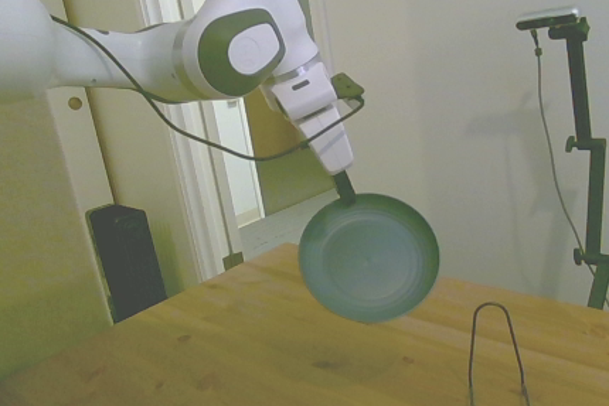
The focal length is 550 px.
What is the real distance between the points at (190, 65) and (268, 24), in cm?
9.6
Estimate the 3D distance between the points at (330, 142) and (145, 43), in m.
0.242
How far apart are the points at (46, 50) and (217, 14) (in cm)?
18.3
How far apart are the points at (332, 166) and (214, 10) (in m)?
0.218
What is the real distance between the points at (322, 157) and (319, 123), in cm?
4.1
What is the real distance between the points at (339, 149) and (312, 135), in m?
0.037
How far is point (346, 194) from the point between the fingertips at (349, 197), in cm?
1.5
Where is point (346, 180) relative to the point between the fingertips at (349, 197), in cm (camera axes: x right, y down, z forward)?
-0.3, -2.5, -2.7
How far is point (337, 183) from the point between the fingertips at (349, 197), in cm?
4.0
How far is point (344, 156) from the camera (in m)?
0.667
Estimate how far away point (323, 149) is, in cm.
65.7
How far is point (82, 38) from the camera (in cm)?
57.6
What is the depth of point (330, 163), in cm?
66.5
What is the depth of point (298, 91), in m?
0.657
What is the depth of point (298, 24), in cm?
65.5
